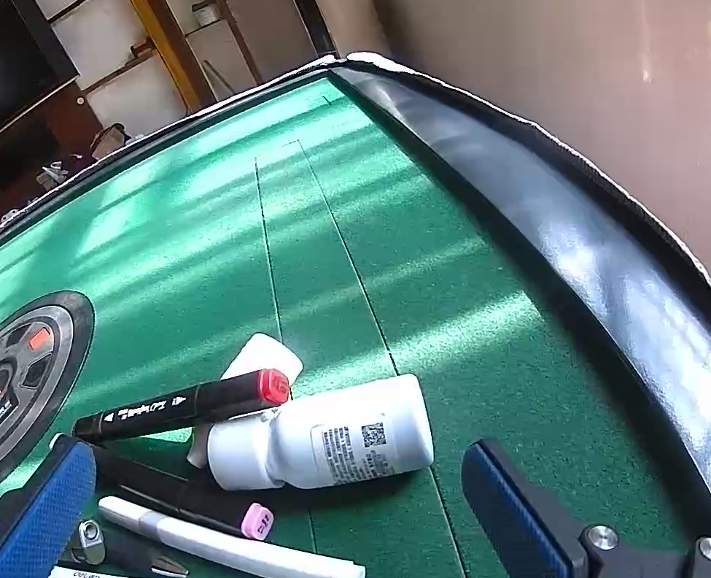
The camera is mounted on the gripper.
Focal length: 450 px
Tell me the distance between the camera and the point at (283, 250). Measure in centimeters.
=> about 29.0 cm
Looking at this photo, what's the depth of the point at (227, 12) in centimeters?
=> about 181.5 cm
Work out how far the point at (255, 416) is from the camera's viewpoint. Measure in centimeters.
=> about 15.6 cm
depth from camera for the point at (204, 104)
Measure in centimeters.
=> about 213.2 cm
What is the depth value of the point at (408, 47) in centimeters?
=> about 181.4 cm
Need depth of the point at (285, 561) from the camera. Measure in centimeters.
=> about 13.1 cm
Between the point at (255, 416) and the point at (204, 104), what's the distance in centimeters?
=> about 234.5 cm
